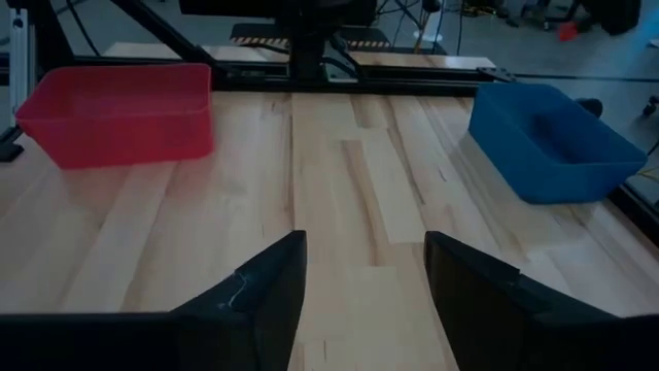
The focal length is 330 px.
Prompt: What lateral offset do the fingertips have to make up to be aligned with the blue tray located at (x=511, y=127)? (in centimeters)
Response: It comes to 20.0 centimeters right.

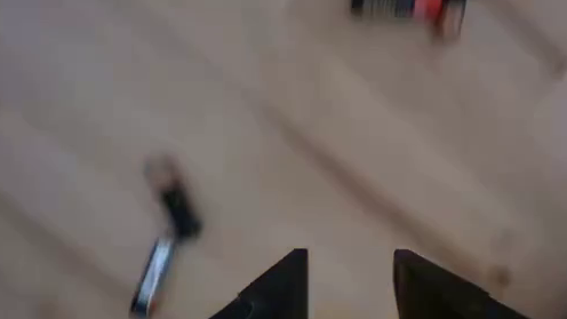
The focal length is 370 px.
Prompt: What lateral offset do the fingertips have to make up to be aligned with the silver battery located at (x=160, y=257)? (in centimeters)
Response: It comes to 10.2 centimeters left.

